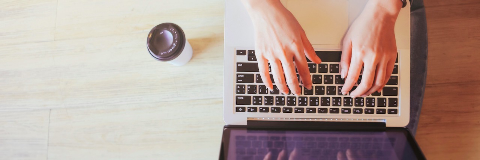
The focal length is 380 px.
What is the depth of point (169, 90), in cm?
73.0
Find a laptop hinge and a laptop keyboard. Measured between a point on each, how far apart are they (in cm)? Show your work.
Laptop hinge: at (317, 123), depth ≈ 66.0 cm
Laptop keyboard: at (313, 97), depth ≈ 65.5 cm
Gap in the image plane ≈ 4.6 cm
Depth gap = 66.0 − 65.5 = 0.5 cm
Straight-line distance = √(gap in the image plane² + depth gap²) = √(4.6² + 0.5²) = 4.6 cm
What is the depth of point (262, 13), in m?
0.648
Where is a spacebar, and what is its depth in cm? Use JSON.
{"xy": [329, 56], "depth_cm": 65.8}
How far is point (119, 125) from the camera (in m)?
0.728
